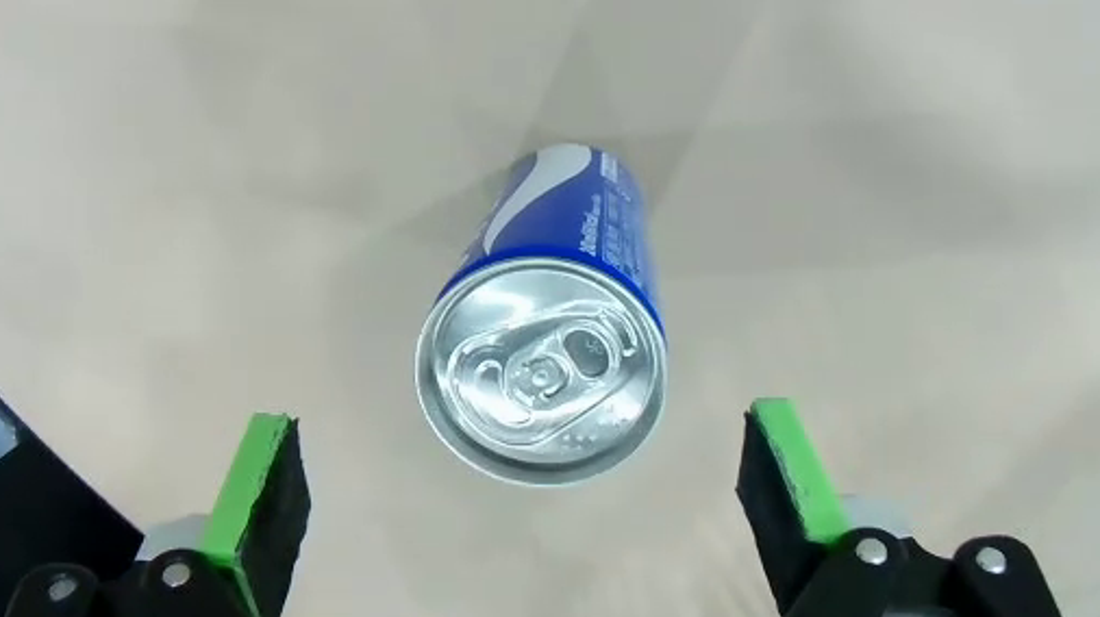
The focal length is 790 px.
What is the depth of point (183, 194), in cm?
29.5
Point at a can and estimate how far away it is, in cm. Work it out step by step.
Location: (544, 324)
Edges: (419, 339), (652, 298)
Apparent span = sqrt((652 - 419)**2 + (339 - 298)**2) = 237 px
Real span ~ 4.7 cm
Depth = focal length * real span / apparent span = 790 * 4.7 / 237 = 15.7 cm
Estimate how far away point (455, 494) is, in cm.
31.7
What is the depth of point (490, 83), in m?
0.273
